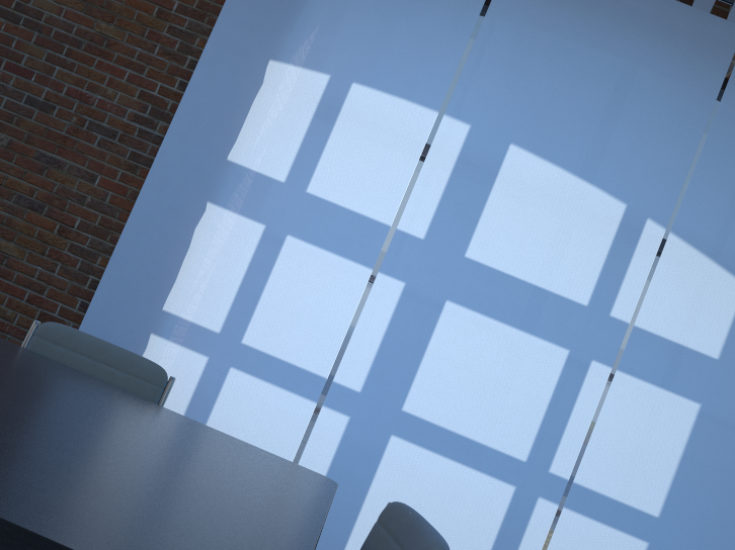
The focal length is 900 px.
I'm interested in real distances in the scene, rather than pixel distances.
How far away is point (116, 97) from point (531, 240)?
7.81 feet

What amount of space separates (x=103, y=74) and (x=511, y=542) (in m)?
3.32

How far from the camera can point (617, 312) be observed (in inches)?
184

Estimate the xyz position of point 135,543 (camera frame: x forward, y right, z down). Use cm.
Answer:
(141, -37, 42)

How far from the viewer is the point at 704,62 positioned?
190 inches

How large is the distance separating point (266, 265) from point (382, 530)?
2625 mm

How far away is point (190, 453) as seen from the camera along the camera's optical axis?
2.41 m

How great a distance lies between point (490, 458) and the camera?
4.62 m

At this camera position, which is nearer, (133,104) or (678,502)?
(678,502)

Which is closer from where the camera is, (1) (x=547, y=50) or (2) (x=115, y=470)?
(2) (x=115, y=470)

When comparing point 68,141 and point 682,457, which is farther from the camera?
point 68,141

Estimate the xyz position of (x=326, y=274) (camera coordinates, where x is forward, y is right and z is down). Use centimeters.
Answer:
(473, -22, 0)

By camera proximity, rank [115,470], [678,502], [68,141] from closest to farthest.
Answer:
[115,470] < [678,502] < [68,141]

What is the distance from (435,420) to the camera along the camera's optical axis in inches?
183

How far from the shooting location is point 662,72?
15.8 feet

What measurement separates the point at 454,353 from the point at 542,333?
1.55 ft

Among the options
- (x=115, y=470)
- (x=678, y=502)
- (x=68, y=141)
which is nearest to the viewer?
(x=115, y=470)

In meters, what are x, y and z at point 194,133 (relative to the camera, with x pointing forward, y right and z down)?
(4.82, -0.93, -0.76)

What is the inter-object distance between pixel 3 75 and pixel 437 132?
2.41 metres

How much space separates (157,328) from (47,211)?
0.90m

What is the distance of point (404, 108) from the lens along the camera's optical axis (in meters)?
4.82

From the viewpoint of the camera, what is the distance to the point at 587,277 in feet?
15.4

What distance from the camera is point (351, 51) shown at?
15.9ft
